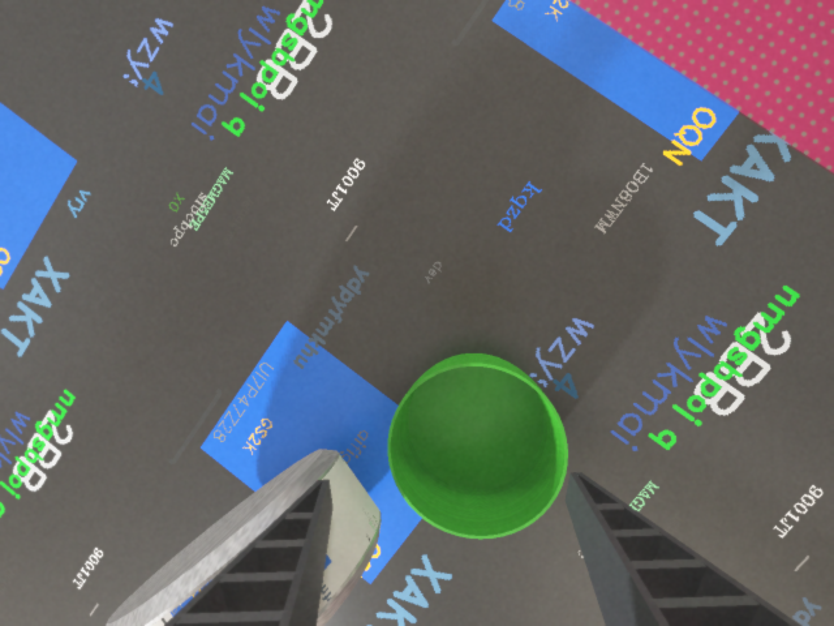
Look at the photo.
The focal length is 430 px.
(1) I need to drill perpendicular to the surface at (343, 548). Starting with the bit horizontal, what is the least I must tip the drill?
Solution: 24 degrees
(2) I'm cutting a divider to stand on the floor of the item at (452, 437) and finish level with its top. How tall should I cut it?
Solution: 0.032 m
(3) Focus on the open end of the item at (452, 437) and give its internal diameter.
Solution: 0.058 m
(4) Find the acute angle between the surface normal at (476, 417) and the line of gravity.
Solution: 0 degrees
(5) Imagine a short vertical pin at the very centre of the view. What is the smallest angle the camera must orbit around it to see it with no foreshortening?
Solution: 82 degrees
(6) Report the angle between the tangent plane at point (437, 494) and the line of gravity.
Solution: 3 degrees
